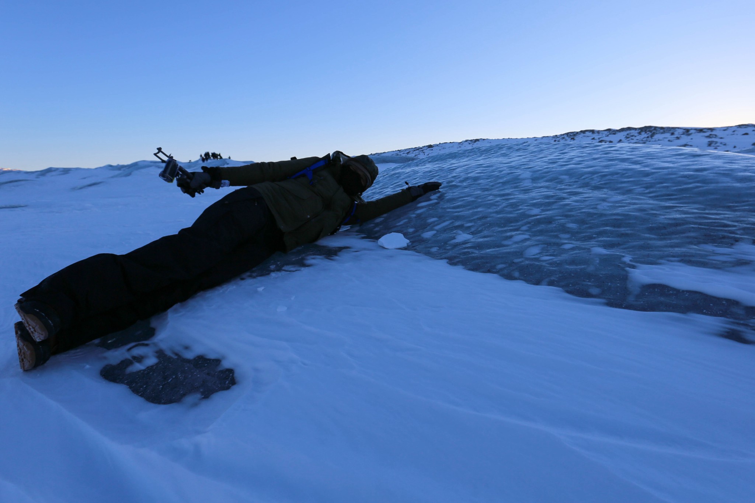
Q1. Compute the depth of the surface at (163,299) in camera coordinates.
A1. 1.52 m

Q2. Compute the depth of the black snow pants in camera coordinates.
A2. 1.49 m

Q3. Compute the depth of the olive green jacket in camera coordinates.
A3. 2.07 m

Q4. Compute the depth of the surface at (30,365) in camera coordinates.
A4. 1.16 m

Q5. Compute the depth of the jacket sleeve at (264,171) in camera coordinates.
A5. 2.07 m

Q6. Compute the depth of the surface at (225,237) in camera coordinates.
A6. 1.68 m

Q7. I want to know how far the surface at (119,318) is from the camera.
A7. 1.39 m

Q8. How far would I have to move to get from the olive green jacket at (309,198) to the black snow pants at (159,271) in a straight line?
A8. 0.81 m

